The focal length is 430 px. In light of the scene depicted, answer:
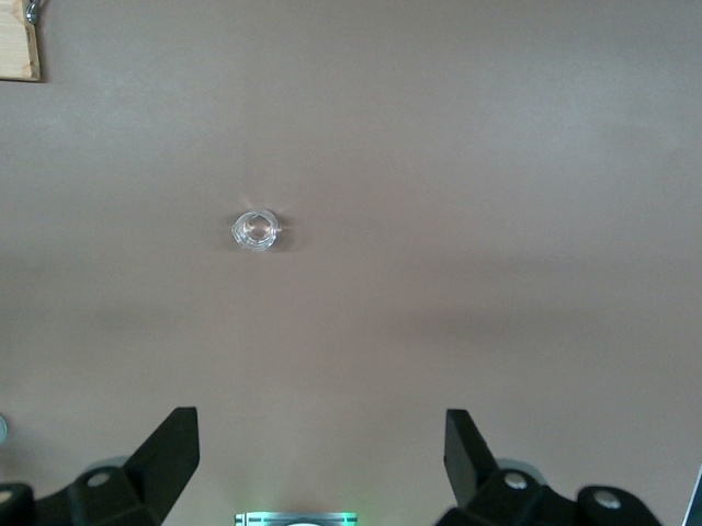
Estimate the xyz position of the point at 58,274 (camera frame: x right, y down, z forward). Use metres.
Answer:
(-0.395, 0.013, 0.563)

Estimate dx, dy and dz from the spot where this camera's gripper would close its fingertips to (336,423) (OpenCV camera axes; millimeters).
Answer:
(-16, 182, 481)

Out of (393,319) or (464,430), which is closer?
(464,430)

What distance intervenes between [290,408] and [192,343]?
0.564ft

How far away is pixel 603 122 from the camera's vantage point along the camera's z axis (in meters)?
0.56

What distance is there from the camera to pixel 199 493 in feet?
2.18

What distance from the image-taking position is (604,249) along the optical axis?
60.0 centimetres

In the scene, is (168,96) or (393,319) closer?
(168,96)

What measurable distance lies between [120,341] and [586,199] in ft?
2.22

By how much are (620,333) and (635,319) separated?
3.0 centimetres

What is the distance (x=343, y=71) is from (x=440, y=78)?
4.77 inches

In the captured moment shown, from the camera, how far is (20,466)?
0.63 meters

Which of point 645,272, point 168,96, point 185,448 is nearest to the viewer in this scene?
point 185,448

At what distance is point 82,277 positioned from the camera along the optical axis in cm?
56.6

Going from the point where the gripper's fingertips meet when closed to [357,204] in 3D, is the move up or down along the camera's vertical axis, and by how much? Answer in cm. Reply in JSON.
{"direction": "up", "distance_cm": 14.0}

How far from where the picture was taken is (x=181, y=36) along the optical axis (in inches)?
19.68

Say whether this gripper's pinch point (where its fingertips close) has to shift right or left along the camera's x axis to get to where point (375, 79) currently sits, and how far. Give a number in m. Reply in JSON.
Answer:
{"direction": "right", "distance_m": 0.038}

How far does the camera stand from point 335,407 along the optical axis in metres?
0.64

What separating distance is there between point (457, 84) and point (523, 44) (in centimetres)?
9.5

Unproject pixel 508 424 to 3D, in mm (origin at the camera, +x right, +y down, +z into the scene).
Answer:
(244, 251, 664)

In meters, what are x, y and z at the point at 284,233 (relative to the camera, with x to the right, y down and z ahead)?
(-0.092, -0.042, 0.566)

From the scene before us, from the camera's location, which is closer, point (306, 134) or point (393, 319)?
point (306, 134)

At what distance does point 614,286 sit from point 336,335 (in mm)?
413

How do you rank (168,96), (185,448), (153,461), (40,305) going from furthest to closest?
1. (40,305)
2. (168,96)
3. (185,448)
4. (153,461)

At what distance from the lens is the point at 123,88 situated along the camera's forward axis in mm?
510

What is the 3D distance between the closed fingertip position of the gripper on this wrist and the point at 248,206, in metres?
0.43

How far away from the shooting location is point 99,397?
611 millimetres
